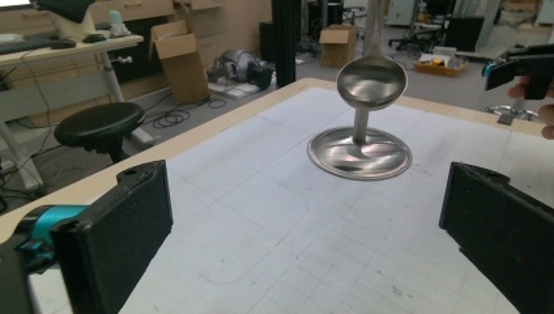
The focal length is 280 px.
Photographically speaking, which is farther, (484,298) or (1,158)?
(1,158)

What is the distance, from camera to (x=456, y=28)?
111.10 inches

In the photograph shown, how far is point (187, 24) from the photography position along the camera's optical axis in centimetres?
241.9

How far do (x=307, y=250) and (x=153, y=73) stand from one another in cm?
269.7

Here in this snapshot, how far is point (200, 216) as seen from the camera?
321mm

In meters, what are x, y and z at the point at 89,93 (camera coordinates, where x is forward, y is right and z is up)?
(1.761, -1.173, 0.397)

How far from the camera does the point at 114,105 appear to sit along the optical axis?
1.172 metres

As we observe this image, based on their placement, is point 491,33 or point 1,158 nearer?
point 1,158

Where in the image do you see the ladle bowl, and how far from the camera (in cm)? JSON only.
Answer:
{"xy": [371, 81], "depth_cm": 30.1}

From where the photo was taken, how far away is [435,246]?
271mm

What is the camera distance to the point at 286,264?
26.2cm

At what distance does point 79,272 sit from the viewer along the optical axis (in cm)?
5.1

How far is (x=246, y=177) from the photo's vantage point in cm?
37.9

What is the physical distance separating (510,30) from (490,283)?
4.098m

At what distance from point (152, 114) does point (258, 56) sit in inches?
63.15

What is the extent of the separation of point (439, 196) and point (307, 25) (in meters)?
3.771

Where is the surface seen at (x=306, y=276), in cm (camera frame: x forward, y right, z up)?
(25.1, 2.6, -10.6)

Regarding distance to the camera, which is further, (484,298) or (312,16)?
(312,16)
